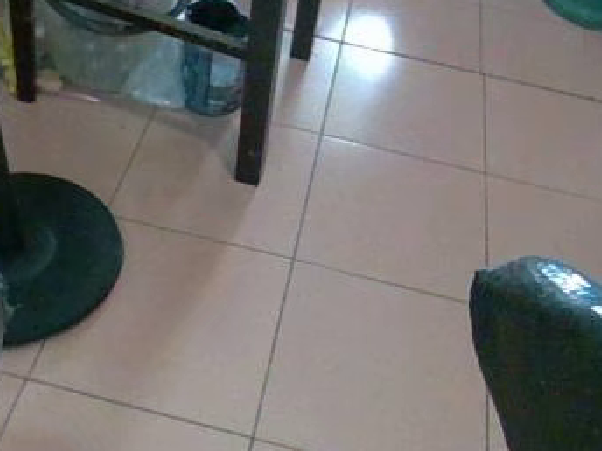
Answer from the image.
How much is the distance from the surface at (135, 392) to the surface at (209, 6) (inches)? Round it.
Approximately 24 inches
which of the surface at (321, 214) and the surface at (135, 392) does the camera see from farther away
The surface at (321, 214)
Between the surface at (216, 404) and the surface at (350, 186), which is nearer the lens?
The surface at (216, 404)
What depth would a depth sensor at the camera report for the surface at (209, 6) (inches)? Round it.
Approximately 43 inches
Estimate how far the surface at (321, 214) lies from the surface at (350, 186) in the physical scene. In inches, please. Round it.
Approximately 3 inches
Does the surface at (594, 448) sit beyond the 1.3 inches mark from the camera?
Yes
